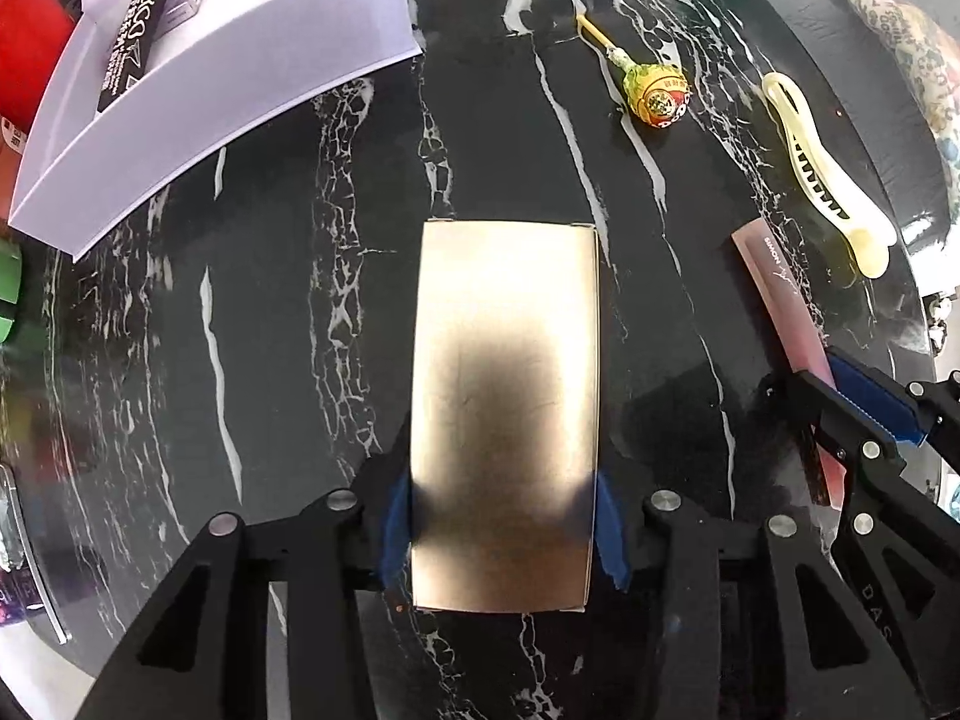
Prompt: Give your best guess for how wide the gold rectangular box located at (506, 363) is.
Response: approx. 44 millimetres

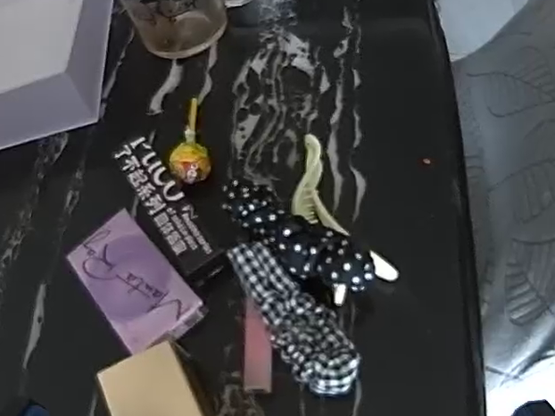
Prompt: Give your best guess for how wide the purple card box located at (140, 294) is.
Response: approx. 50 millimetres

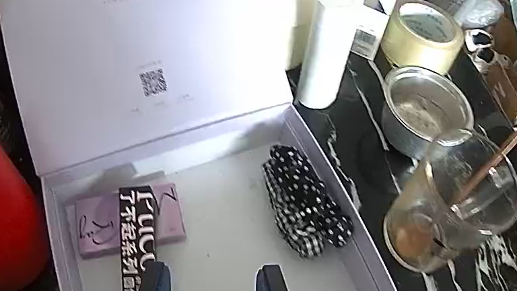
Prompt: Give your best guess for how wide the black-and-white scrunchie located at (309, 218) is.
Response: approx. 48 millimetres

